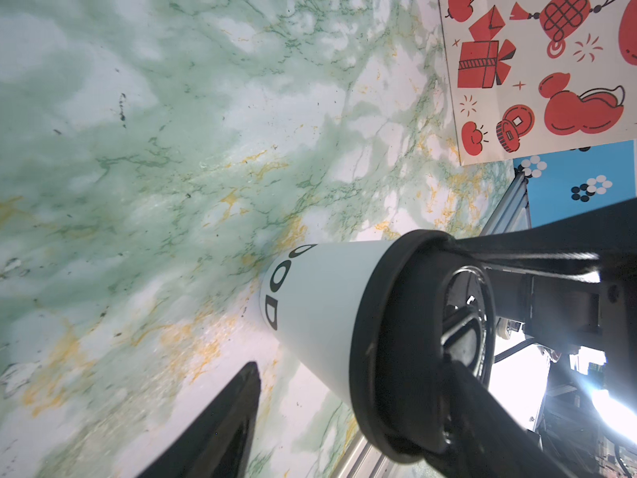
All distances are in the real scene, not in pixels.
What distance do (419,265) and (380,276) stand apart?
0.62 inches

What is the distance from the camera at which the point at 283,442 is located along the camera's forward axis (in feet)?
0.67

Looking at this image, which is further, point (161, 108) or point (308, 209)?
point (308, 209)

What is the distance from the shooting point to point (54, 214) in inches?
5.02

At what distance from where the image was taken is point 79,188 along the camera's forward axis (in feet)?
0.43

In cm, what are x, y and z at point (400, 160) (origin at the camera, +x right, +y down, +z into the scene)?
(8.6, -7.6, 26.5)

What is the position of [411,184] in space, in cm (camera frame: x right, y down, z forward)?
(10.3, -5.6, 28.0)

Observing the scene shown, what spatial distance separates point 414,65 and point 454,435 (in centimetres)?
30.6

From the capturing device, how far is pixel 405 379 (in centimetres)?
8.7

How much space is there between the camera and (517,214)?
50.2 cm

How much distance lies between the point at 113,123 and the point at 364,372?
151 millimetres

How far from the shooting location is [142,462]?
0.15m

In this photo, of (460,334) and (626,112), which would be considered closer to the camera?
(460,334)

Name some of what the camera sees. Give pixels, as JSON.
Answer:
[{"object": "takeout coffee", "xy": [321, 306]}]

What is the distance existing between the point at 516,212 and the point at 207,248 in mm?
576

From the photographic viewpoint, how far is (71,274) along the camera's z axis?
0.13m

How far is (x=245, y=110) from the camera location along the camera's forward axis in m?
0.17

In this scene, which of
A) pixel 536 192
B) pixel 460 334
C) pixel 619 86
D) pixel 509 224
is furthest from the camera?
pixel 536 192
